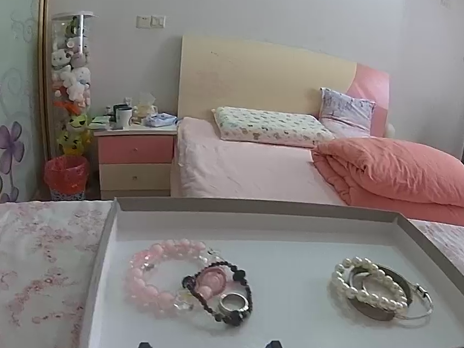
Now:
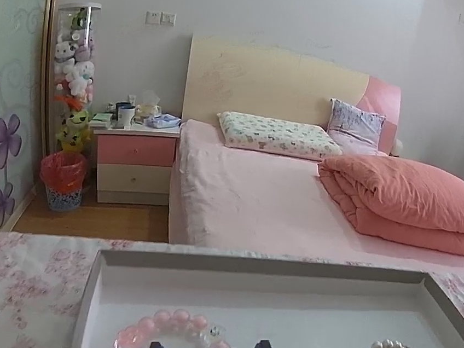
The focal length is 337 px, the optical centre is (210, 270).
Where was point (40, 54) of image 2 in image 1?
[36, 63]
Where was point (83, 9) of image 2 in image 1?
[76, 17]
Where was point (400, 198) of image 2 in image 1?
[390, 174]
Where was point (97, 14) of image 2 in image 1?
[90, 21]
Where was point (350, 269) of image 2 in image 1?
[326, 208]
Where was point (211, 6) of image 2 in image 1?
[198, 7]
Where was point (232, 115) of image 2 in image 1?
[226, 110]
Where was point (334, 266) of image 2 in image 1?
[311, 205]
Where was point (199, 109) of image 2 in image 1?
[194, 106]
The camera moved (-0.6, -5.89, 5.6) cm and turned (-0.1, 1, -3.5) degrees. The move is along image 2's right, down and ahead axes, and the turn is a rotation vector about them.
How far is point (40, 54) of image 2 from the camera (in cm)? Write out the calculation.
Match in image 1: (36, 63)
Lens distortion: too large to triangulate
Depth ≈ 149.3 cm
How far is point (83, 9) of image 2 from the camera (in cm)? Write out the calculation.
Match in image 1: (76, 17)
Lens distortion: too large to triangulate
Depth ≈ 134.5 cm
